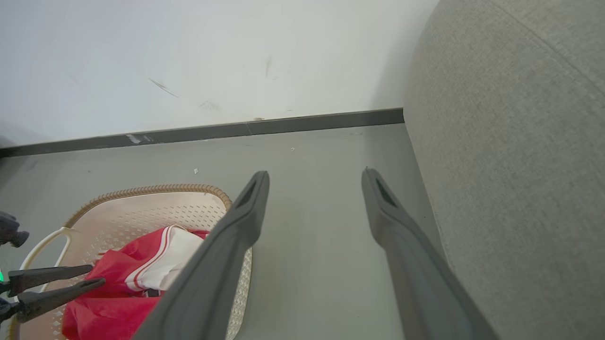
<question>What's the distance to the marked white wall at x=189, y=61 from the camera position, in centimeters? Use a full sentence.</question>
<answer>The distance from the camera to the marked white wall at x=189, y=61 is 46.4 cm.</answer>
<question>What's the distance to the spot at x=163, y=262 from the camera position, in centimeters? Use a full sentence.</question>
<answer>The distance from the camera to the spot at x=163, y=262 is 34.9 cm.</answer>
<question>What's the distance to the spot at x=241, y=40 from the camera position, in centimeters? Use a full sentence.</question>
<answer>The distance from the camera to the spot at x=241, y=40 is 42.5 cm.</answer>
<question>What's the distance to the dark baseboard at x=307, y=121 from the camera position, in centimeters? Use a full sentence.</question>
<answer>The distance from the camera to the dark baseboard at x=307, y=121 is 57.5 cm.</answer>
<question>What's the distance to the spot at x=86, y=161 from the camera position, in centimeters? Use a full sentence.</question>
<answer>The distance from the camera to the spot at x=86, y=161 is 67.8 cm.</answer>
